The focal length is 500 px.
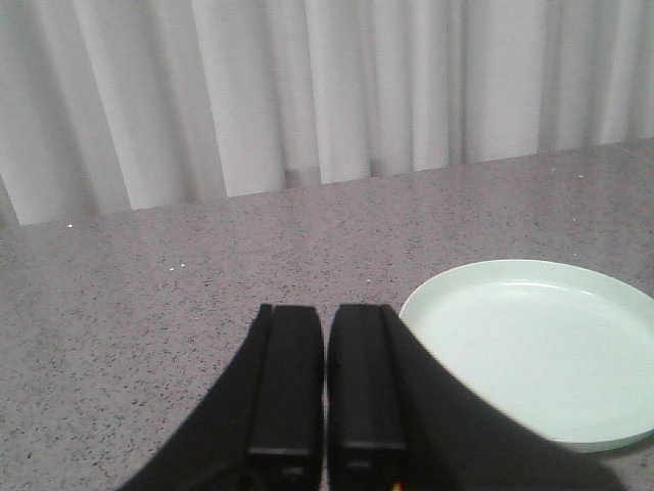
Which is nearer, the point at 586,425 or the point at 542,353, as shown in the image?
the point at 586,425

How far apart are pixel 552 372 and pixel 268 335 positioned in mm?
290

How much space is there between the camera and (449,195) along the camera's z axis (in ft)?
2.016

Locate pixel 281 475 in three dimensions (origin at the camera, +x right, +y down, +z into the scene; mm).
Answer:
(-7, 35, 71)

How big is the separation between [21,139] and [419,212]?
0.515 m

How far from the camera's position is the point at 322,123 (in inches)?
26.35

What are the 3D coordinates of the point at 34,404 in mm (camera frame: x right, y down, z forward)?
(-212, 131, 365)

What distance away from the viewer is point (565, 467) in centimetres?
6.2

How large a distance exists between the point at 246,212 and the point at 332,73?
208 mm

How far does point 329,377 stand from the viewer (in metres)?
0.097

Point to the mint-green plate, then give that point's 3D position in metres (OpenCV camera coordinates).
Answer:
(531, 349), at (0.142, 0.088, 0.352)

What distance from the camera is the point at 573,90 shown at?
0.698m

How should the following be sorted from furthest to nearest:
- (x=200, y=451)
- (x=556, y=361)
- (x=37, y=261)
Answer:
(x=37, y=261)
(x=556, y=361)
(x=200, y=451)

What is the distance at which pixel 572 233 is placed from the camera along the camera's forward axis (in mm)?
494

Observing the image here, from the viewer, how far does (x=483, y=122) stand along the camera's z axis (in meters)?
0.697

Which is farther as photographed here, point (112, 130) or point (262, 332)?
point (112, 130)

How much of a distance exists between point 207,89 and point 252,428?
612 millimetres

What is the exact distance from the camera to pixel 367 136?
0.701 m
